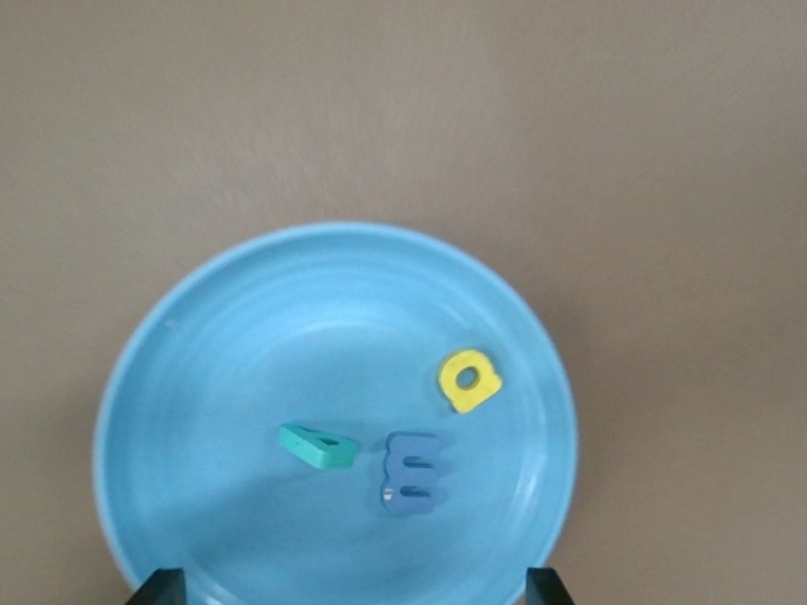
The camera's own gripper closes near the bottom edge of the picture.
Prompt: Operator check: the yellow letter at (467, 381) left or right of TCP?
Response: Right

Prompt: Determine the lateral and vertical displacement of the end effector required to align it with the blue plate at (182, 448) in the tool frame.
Response: 79 mm to the left and 20 mm up

Prompt: to reach the teal letter at (315, 445) do the jaws go right?
Response: No

Prompt: the depth at the blue plate at (182, 448)?
Response: ~241 mm

